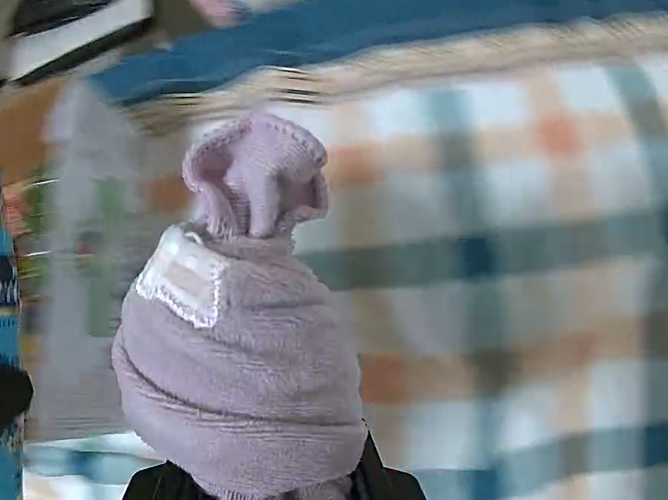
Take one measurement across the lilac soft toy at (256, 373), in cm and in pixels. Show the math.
True span ~ 4.5 cm
Endpoints: (122, 394), (355, 358)
Span in the image = sqrt((355 - 122)**2 + (394 - 358)**2) = 236 px
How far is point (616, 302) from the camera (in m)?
0.235
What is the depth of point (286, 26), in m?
0.350
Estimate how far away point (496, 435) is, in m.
0.254
